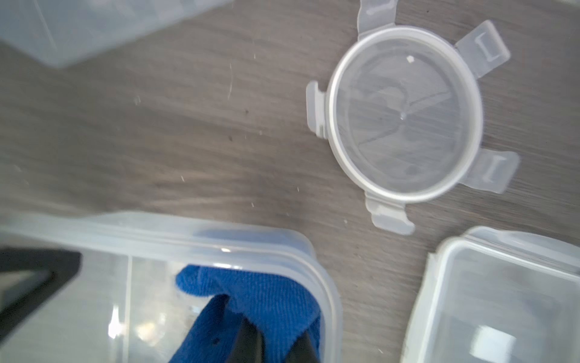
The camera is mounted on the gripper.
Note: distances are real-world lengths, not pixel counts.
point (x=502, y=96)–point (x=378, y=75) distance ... 13 centimeters
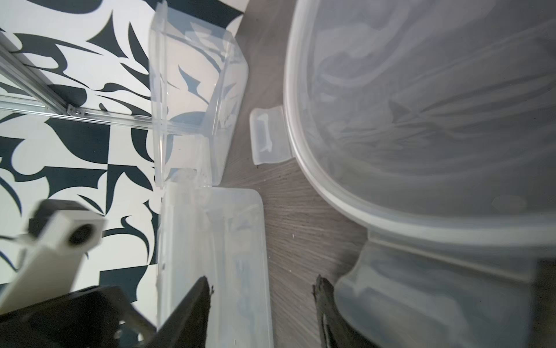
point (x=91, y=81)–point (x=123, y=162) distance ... 26 centimeters
